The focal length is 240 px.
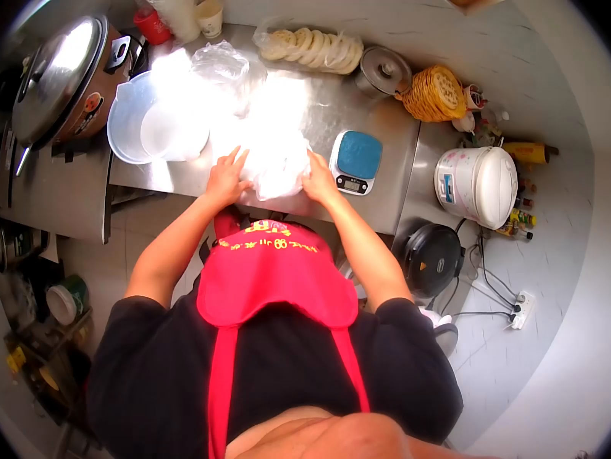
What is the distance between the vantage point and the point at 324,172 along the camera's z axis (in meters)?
0.56

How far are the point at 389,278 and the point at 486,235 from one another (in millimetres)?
848

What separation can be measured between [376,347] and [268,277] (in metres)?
0.16

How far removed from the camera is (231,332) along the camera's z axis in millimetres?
211

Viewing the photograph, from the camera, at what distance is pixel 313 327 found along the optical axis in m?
0.24

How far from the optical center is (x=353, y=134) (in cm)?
65.9

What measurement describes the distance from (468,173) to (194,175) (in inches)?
32.60

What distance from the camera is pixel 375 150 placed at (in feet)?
2.21

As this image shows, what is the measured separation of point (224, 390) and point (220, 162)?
1.634ft

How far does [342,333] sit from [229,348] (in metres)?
0.12

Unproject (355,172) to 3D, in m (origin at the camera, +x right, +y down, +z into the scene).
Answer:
(0.149, -0.169, 0.676)

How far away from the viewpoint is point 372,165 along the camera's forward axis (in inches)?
26.85

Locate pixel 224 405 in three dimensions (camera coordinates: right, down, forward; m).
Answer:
(-0.066, 0.141, 0.142)

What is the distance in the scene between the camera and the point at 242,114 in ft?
1.95

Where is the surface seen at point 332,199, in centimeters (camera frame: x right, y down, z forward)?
(6.3, -6.8, 53.4)

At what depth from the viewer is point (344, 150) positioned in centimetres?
65.5

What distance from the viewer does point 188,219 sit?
0.42 m
